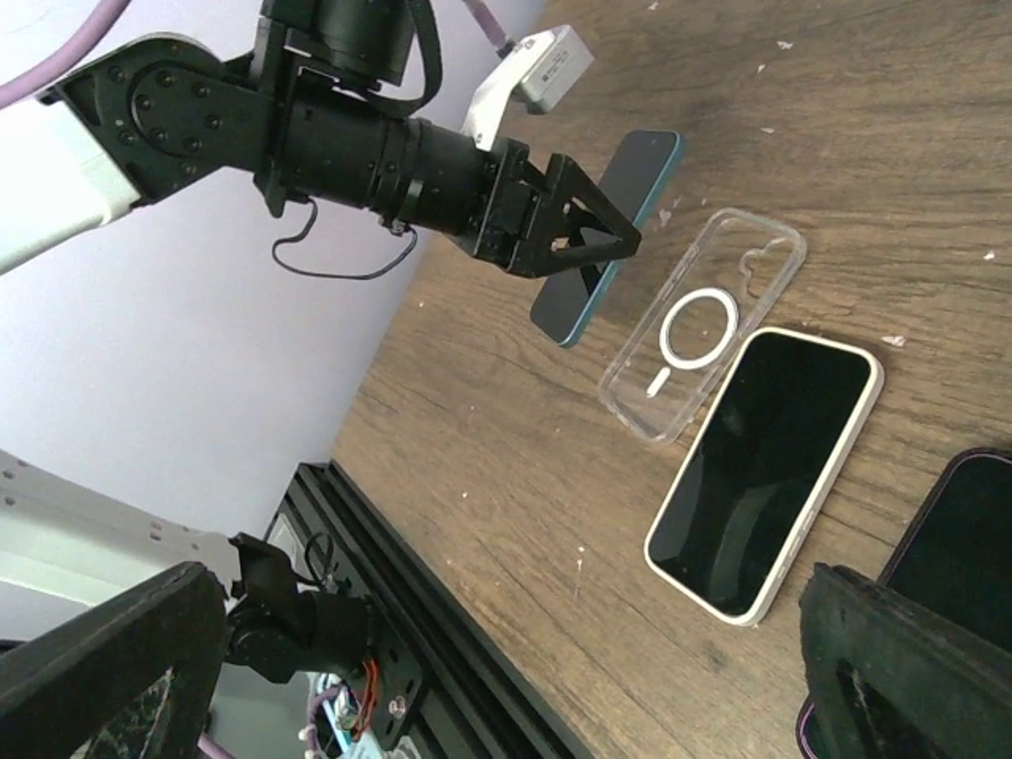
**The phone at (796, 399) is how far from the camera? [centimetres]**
I'd estimate 31.7 cm.

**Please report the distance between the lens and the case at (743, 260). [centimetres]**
Roughly 38.7 cm.

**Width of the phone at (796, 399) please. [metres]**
About 0.075 m across.

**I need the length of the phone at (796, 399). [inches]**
I'd say 5.9 in.

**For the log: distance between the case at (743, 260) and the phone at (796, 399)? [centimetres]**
It comes to 11.0 cm.

